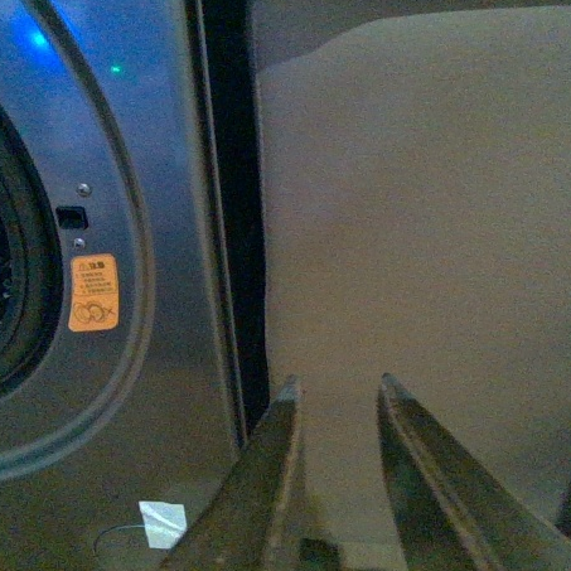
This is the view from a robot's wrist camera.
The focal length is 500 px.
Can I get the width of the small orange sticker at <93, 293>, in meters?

Around 0.035 m, I'd say.

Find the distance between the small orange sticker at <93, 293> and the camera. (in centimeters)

About 34.6 cm.

